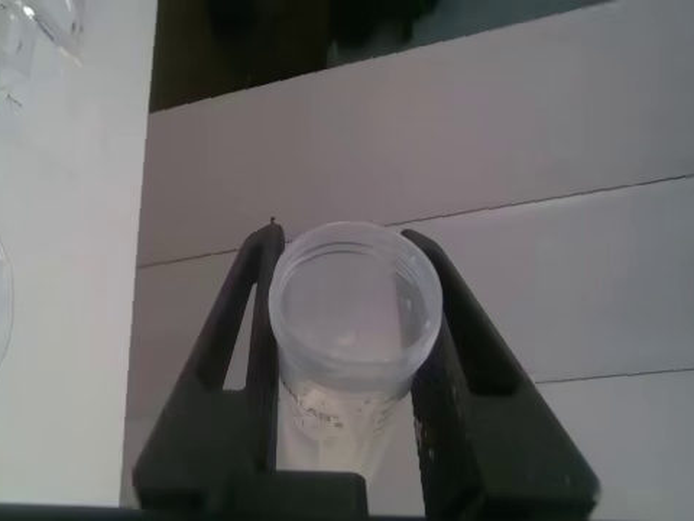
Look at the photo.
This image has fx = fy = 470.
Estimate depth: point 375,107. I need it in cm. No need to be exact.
Estimated at 117 centimetres.

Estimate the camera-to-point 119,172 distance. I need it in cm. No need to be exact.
I'd estimate 38 centimetres.

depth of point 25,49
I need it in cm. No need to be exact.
29 centimetres or so.

